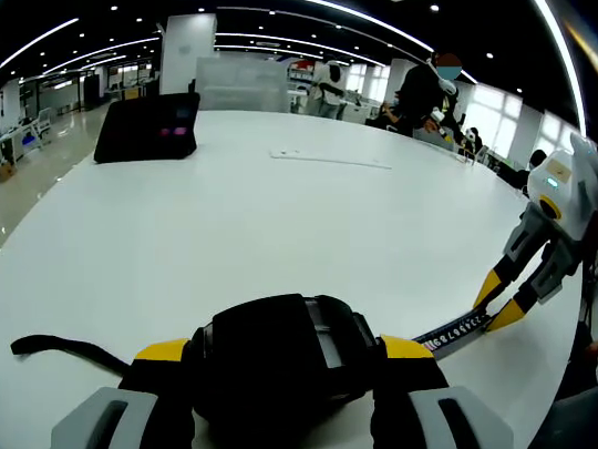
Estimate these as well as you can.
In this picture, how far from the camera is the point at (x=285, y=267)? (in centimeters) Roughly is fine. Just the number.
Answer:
22
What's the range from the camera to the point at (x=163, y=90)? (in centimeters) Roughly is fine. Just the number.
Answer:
349
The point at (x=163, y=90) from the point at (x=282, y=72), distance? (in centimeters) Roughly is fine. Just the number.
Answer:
405
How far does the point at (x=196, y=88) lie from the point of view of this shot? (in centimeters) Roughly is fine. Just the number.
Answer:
86
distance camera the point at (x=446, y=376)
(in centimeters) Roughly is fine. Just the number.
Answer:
13
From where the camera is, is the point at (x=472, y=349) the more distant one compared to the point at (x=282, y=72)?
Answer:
no
